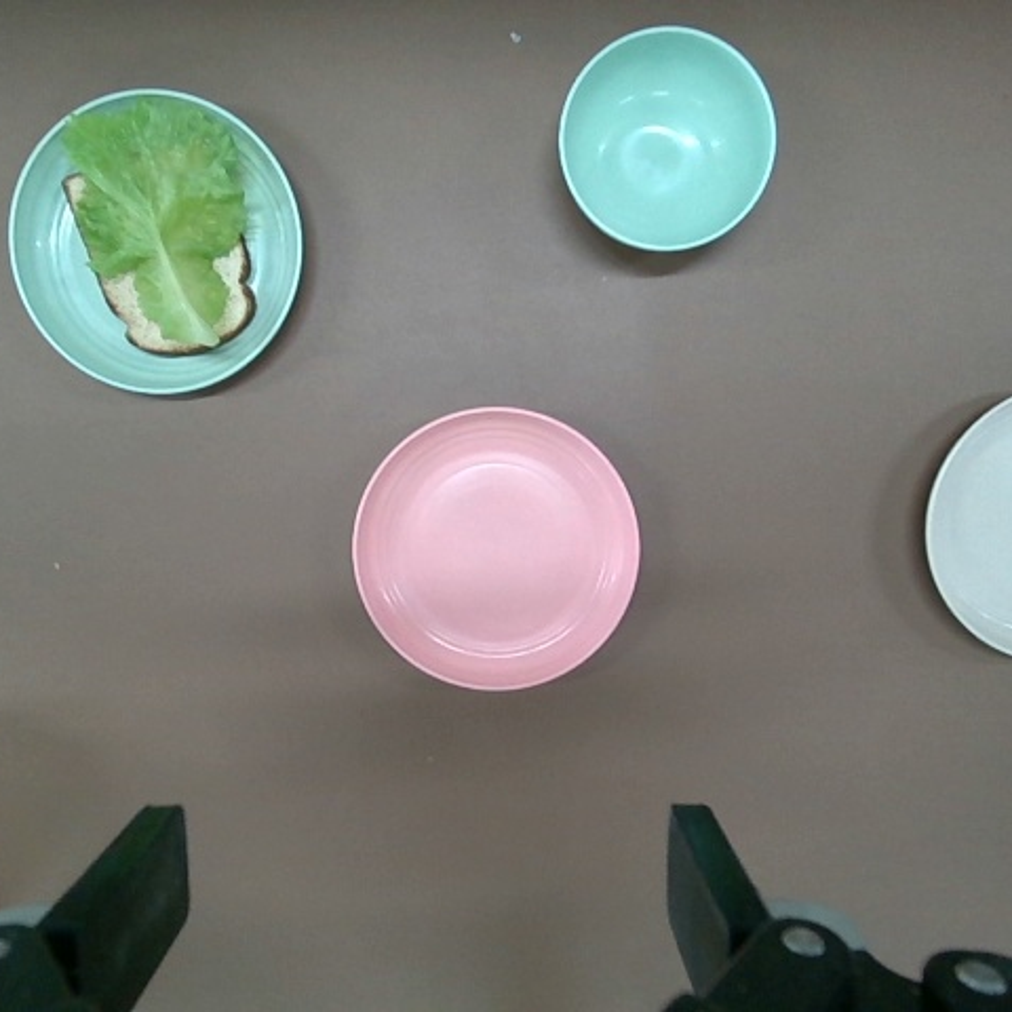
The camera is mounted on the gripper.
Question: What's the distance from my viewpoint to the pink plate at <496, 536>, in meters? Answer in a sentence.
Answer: In this image, the depth of the pink plate at <496, 536> is roughly 0.585 meters.

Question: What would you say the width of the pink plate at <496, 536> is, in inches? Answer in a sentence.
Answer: The estimated width of the pink plate at <496, 536> is 7.8 inches.

